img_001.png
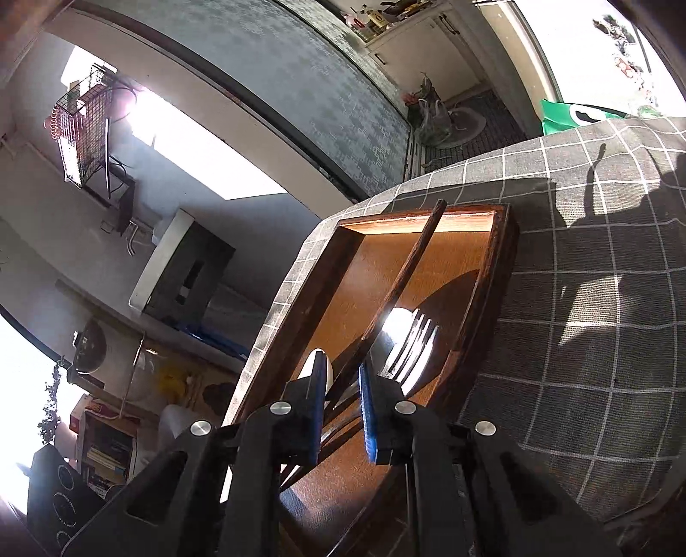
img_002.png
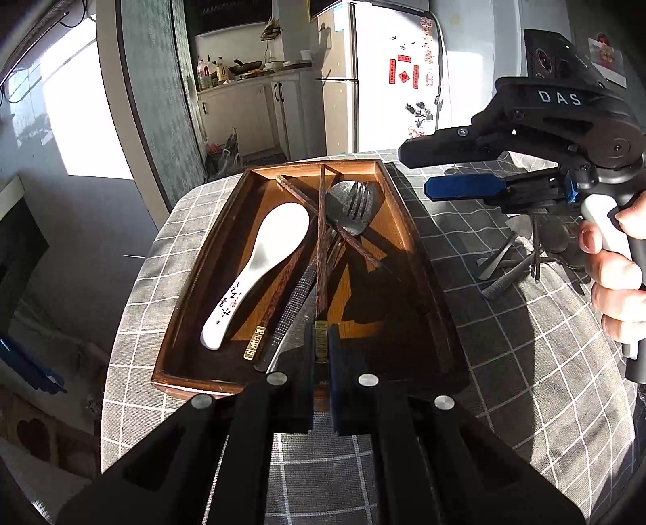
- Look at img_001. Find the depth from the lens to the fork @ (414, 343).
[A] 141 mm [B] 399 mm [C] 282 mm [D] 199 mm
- A
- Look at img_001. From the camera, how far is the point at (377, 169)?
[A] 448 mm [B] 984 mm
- B
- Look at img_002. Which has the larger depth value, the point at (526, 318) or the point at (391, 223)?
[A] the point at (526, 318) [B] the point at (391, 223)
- B
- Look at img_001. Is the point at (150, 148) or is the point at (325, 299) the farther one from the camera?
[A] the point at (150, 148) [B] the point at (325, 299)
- A
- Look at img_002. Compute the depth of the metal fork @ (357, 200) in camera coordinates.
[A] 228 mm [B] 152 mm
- A
